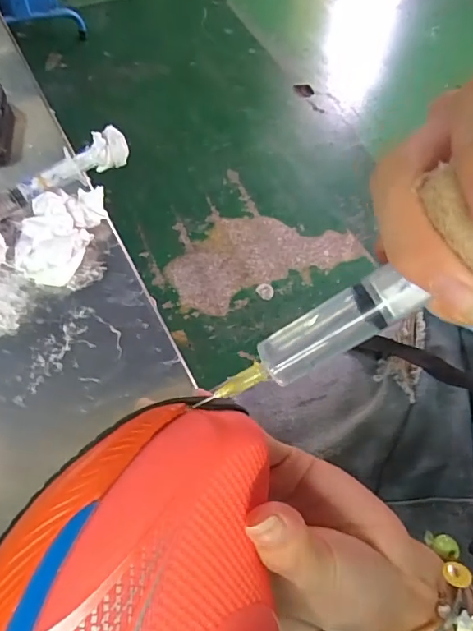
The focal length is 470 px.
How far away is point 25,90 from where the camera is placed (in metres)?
0.41

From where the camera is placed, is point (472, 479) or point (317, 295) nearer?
point (472, 479)

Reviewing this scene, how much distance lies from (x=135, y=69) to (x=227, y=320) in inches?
37.66

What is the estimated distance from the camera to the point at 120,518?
13.4 centimetres

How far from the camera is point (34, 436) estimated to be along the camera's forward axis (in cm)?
27.3

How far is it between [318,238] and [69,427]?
110.5 cm

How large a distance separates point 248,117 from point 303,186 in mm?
348

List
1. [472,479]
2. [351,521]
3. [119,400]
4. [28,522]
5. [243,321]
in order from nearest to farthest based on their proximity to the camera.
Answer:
[28,522] → [351,521] → [119,400] → [472,479] → [243,321]

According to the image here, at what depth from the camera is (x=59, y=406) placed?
282mm

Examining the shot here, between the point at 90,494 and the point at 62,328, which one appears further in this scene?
the point at 62,328

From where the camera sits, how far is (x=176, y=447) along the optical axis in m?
0.15

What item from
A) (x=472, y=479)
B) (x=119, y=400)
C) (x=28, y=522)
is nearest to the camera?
(x=28, y=522)

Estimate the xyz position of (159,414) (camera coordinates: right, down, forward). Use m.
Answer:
(-0.025, 0.033, 0.156)

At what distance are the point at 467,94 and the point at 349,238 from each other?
3.986 ft

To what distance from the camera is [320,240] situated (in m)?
1.29

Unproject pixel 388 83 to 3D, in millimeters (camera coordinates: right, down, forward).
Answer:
(511, -779, 1580)

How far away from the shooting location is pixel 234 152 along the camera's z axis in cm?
143.0

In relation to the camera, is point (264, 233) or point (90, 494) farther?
point (264, 233)

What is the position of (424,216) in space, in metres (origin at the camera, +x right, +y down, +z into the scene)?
(0.050, -0.026, 0.124)

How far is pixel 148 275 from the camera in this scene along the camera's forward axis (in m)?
1.20

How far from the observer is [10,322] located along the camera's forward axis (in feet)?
1.00

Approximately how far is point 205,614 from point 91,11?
2060 mm

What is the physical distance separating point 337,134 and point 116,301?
4.375 ft
